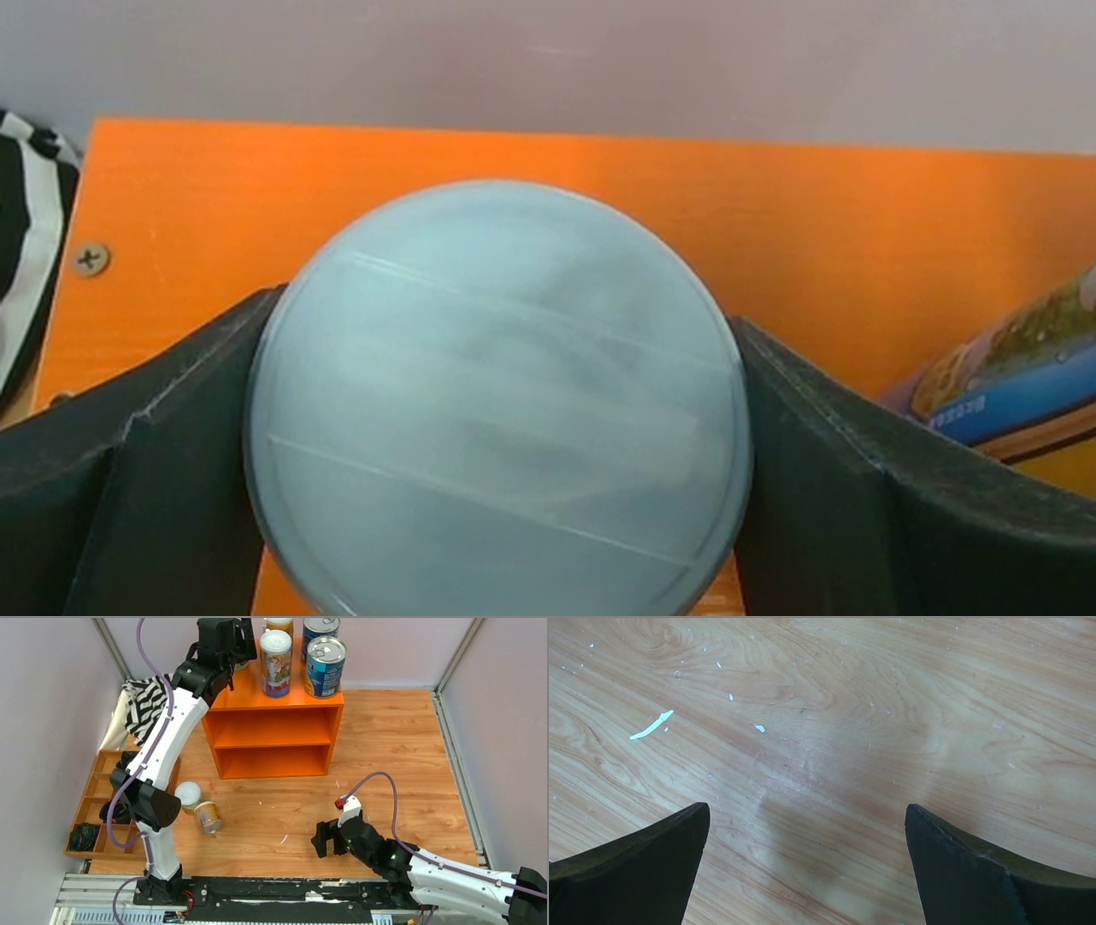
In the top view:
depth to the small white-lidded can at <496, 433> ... 11.4 cm
